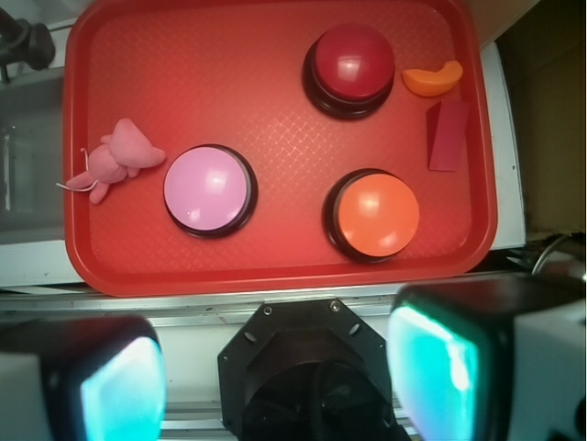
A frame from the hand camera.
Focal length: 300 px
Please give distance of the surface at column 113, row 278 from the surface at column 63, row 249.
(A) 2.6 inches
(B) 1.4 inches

A

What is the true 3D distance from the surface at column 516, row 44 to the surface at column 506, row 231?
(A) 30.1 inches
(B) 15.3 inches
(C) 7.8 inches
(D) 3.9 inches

C

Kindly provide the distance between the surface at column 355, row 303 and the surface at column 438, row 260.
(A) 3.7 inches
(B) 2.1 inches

A

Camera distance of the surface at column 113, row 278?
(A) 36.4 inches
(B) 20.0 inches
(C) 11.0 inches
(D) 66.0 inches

C

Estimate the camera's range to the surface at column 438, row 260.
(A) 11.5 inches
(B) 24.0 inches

A

